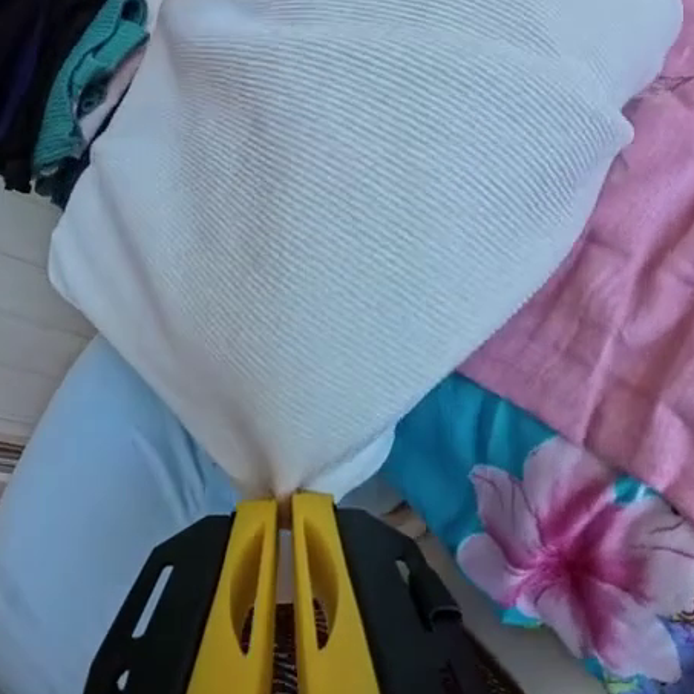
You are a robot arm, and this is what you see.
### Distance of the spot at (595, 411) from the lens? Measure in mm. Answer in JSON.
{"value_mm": 197}

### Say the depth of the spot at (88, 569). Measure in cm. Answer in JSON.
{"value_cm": 28.1}

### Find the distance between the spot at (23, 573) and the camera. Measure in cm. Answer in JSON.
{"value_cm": 26.6}

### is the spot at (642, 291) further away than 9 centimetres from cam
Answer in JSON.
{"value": true}

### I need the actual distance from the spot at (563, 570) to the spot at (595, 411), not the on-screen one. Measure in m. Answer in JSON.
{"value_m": 0.105}

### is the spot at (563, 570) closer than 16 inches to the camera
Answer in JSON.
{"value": true}

